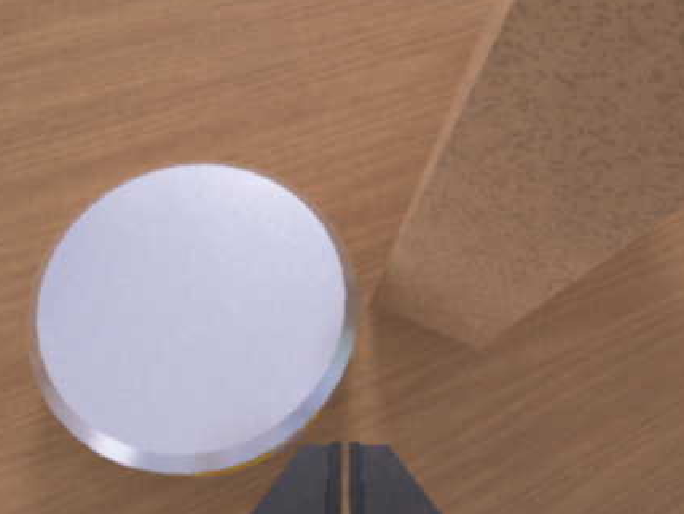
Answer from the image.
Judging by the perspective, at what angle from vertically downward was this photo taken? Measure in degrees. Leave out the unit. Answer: 22
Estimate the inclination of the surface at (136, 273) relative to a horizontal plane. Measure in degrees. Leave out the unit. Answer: 0
